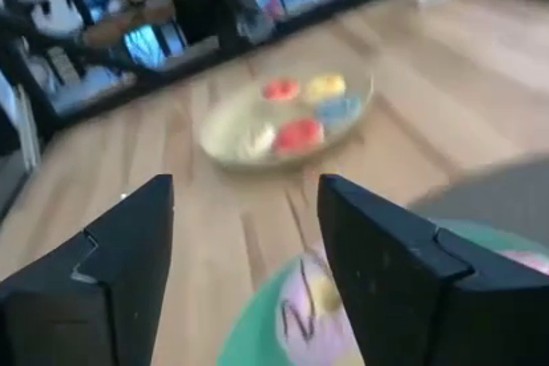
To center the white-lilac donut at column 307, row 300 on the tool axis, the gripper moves 1.6 inches right and 4.5 inches down.
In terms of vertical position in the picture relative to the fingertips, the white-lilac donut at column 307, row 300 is further down.
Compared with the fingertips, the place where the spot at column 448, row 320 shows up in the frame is lower.
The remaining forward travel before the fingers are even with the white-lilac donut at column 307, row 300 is 3.6 inches.
